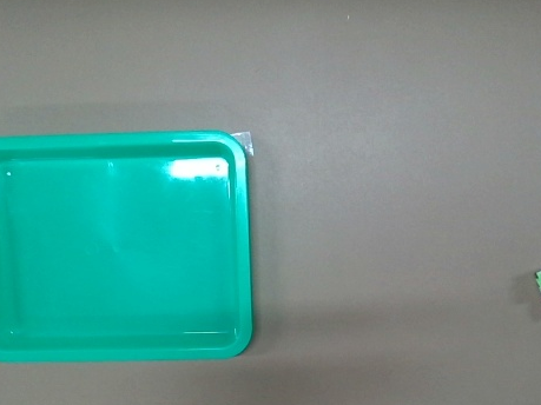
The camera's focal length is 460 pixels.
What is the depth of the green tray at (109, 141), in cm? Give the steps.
True size ≈ 26.5 cm
Edge pixels: (104, 134), (108, 360)
Apparent size = √((108 - 104)² + (360 - 134)²) = 226 px
Depth = focal length × true size / apparent size = 460 × 26.5 / 226 = 53.9 cm
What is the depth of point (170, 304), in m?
0.56
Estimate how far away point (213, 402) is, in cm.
57.6
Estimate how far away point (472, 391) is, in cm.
56.7
